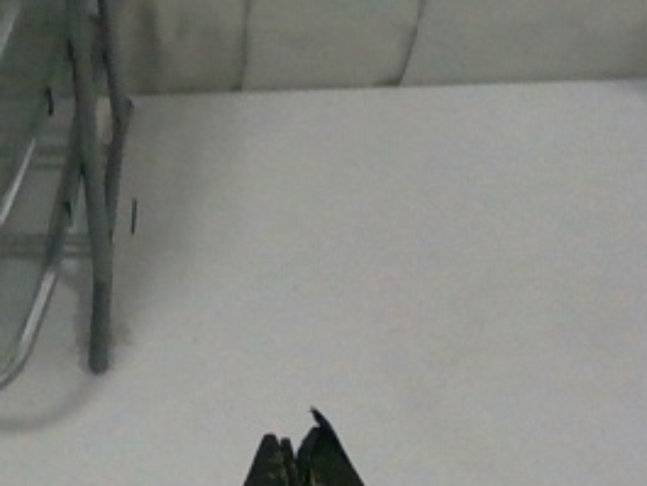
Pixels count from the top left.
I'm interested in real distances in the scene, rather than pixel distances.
Q: What is the direct line distance between the point at (x=111, y=67) and the point at (x=196, y=108)?
A: 10.2 cm
Q: Estimate depth: the rack at (x=86, y=128). Answer "missing" if you can't see it.
A: 46.8 cm
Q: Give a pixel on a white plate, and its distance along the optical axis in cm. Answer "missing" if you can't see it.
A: missing
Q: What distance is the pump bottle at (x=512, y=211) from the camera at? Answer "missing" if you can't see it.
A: missing
Q: How far is the point at (x=191, y=455) located from the point at (x=203, y=216)?
A: 18.8 cm
